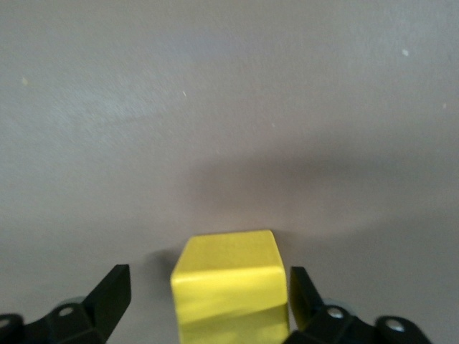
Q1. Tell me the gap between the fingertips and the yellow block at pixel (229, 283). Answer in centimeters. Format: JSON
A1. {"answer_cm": 5.2}

